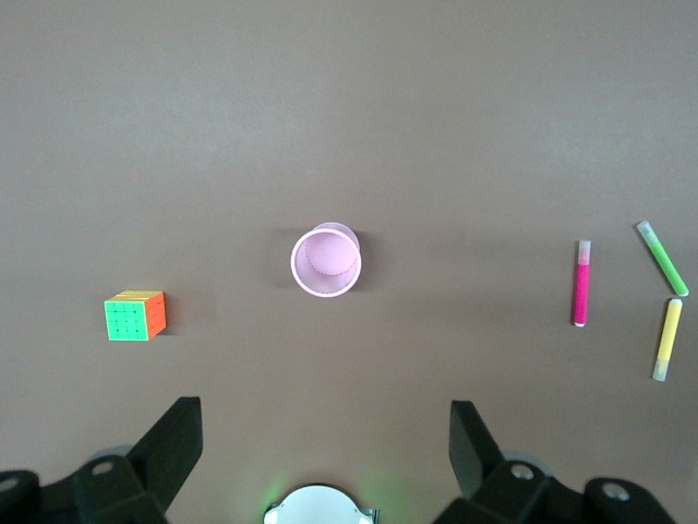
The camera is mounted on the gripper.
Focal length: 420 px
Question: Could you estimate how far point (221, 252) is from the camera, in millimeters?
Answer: ~643 mm.

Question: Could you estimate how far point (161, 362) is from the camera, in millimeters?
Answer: ~684 mm.

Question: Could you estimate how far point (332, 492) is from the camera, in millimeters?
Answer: ~709 mm.

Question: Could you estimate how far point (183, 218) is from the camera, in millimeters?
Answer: ~633 mm.

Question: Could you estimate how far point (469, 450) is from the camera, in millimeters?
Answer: ~123 mm.

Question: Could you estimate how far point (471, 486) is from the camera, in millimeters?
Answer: ~121 mm.

